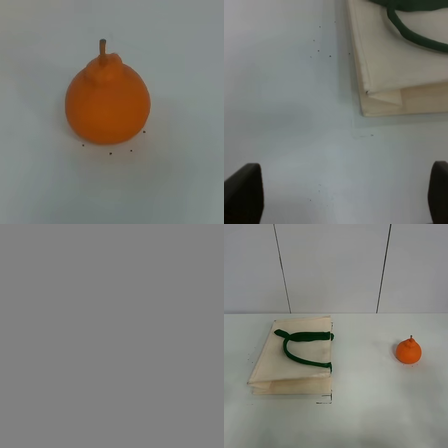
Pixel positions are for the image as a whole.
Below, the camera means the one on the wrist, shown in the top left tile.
In the real world, how wide is the orange located at (107,104)? 7.6 centimetres
Depth estimate for the orange located at (107,104), please. 42.6 centimetres
